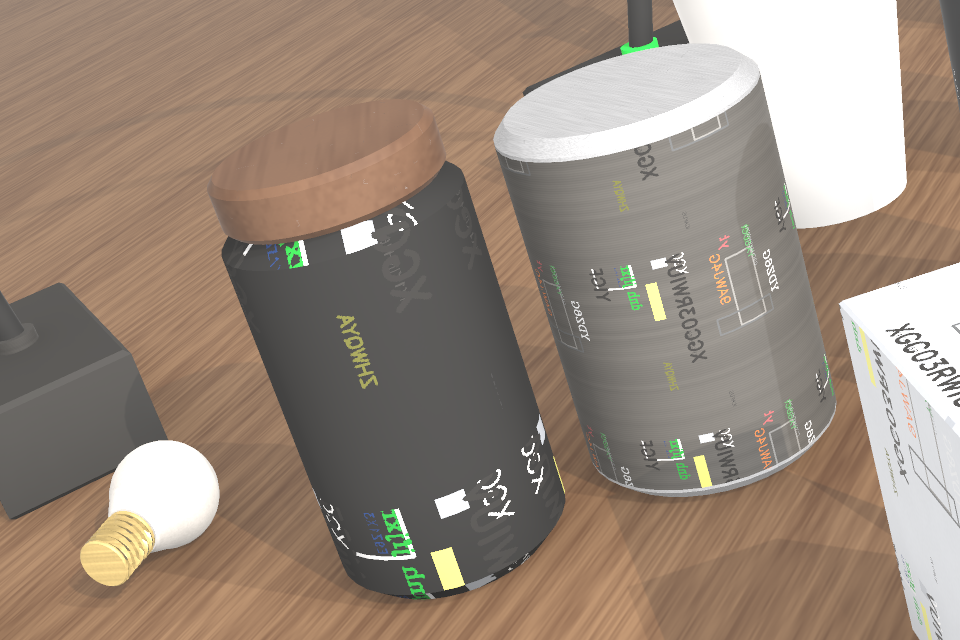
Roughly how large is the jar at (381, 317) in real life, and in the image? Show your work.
Physical size ≈ 13.4 cm
Edge pixels: (304, 119), (486, 583)
Apparent size = √((486 − 304)² + (583 − 119)²) = 498 px
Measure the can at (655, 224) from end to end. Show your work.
Physical size ≈ 12.7 cm
Edge pixels: (614, 57), (723, 491)
Apparent size = √((723 − 614)² + (491 − 57)²) = 447 px
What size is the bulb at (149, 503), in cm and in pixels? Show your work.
Physical size ≈ 4.6 cm
Edge pixels: (86, 542), (211, 466)
Apparent size = √((211 − 86)² + (542 − 466)²) = 146 px
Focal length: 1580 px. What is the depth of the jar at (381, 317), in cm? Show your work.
Distance from the camera = focal length × physical size ÷ apparent size = 1580 × 13.4 ÷ 498 = 42.5 cm
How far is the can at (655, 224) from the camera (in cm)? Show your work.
Distance from the camera = focal length × physical size ÷ apparent size = 1580 × 12.7 ÷ 447 = 44.9 cm
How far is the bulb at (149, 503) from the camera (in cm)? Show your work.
Distance from the camera = focal length × physical size ÷ apparent size = 1580 × 4.6 ÷ 146 = 49.8 cm
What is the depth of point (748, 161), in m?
0.409
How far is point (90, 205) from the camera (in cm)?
91.8
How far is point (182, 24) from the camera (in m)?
1.374
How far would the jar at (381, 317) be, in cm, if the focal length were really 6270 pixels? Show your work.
Distance from the camera = focal length × physical size ÷ apparent size = 6270 × 13.4 ÷ 498 = 168.7 cm
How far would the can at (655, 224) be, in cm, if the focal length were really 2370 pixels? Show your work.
Distance from the camera = focal length × physical size ÷ apparent size = 2370 × 12.7 ÷ 447 = 67.3 cm
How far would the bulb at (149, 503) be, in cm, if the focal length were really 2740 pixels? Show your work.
Distance from the camera = focal length × physical size ÷ apparent size = 2740 × 4.6 ÷ 146 = 86.3 cm
